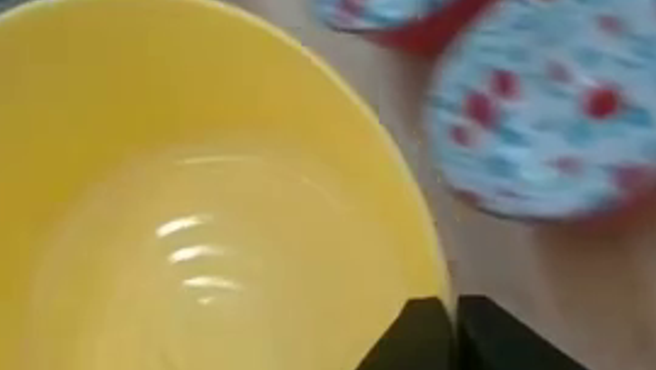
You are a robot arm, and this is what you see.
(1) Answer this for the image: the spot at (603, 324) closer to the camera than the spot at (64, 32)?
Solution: no
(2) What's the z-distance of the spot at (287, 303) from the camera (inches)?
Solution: about 5.8 inches
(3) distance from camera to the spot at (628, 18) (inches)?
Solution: about 12.8 inches
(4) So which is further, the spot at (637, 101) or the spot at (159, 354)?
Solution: the spot at (637, 101)
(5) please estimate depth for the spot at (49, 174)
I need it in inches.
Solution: about 6.1 inches
